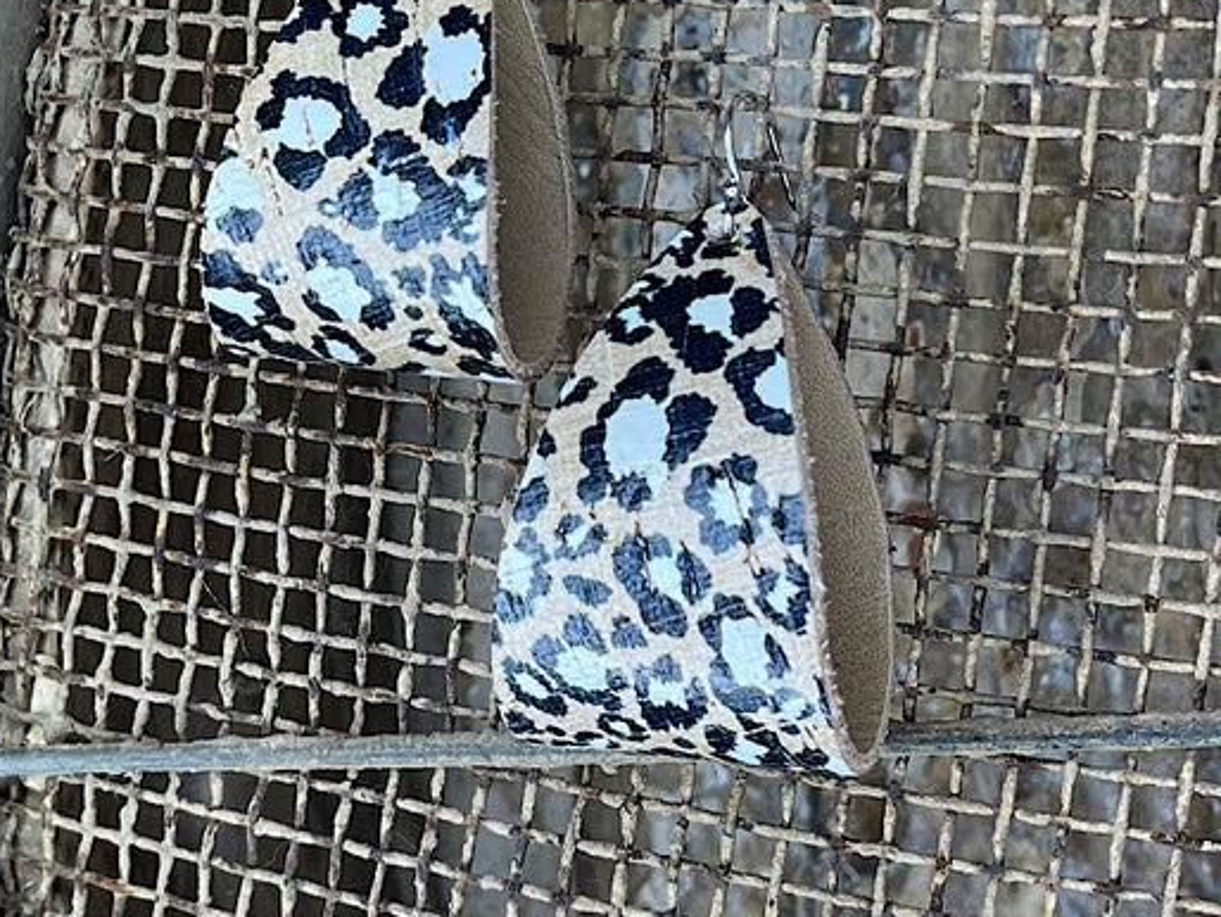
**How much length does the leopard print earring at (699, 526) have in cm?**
approx. 6.7 cm

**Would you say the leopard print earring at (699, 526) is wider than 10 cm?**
no

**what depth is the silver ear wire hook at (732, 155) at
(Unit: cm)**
approx. 35.9 cm

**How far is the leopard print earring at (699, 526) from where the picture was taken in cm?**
approx. 33.7 cm

